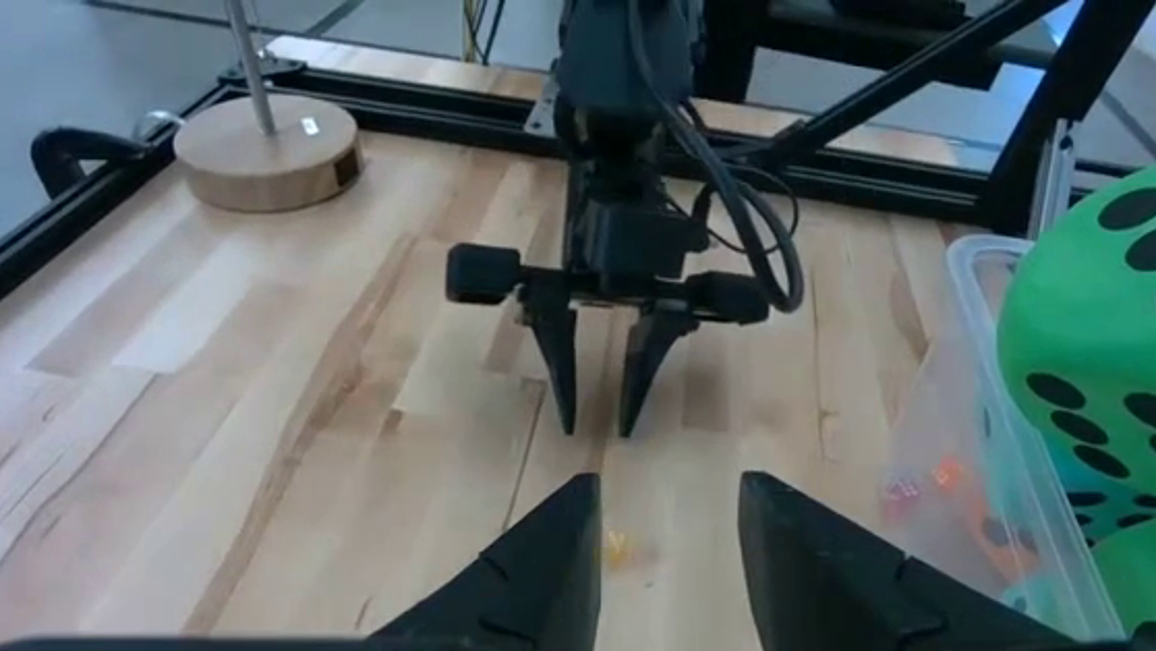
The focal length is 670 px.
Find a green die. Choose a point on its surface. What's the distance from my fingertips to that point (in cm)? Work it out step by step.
Where the fingertips would meet: pixel (676, 497), depth ~ 11.0 cm
Green die: pixel (1136, 320), depth ~ 17.4 cm
Forward = object depth - fingertip depth = 17.4 - 11.0 = 6.4 cm
Right of the fingertips ~ 12.7 cm
Down from the fingertips ~ -3.5 cm
Straight-line distance = sqrt(forward**2 + right**2 + down**2) = sqrt(6.4**2 + 12.7**2 + (-3.5)**2) = 14.6 cm
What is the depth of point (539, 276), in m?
0.373
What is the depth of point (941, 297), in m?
0.538
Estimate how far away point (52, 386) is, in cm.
38.9
